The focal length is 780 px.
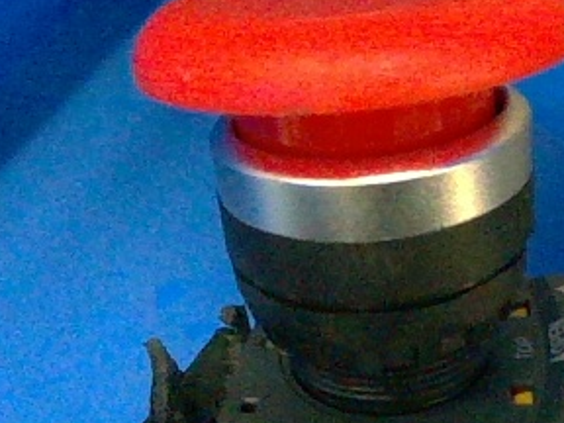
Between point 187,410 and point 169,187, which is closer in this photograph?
point 187,410

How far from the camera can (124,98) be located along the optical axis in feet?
1.199

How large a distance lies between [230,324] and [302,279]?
0.022m

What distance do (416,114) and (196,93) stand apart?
0.019m

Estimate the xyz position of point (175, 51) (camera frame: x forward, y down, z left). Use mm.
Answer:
(68, -14, 9)

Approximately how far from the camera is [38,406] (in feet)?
0.957

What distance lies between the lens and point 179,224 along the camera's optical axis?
13.63 inches

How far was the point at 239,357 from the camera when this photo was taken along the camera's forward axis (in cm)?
8.6

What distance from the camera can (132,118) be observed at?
36.3 cm

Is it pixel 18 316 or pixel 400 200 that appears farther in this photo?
pixel 18 316

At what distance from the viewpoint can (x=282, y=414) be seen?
0.254 feet

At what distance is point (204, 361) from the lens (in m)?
0.085

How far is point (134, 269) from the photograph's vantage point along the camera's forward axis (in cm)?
33.0

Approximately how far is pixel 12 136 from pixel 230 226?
0.281 m

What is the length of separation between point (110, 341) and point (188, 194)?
0.250ft

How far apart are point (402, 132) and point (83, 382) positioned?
0.260 meters

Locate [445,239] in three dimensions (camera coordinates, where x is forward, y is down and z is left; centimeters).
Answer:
(6.8, 0.2, -1.4)

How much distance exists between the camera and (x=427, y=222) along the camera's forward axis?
2.64 inches

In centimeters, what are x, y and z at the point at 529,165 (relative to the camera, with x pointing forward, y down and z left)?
(7.4, -0.4, -2.4)

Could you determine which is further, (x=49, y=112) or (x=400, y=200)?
(x=49, y=112)

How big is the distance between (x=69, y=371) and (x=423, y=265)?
0.843 feet
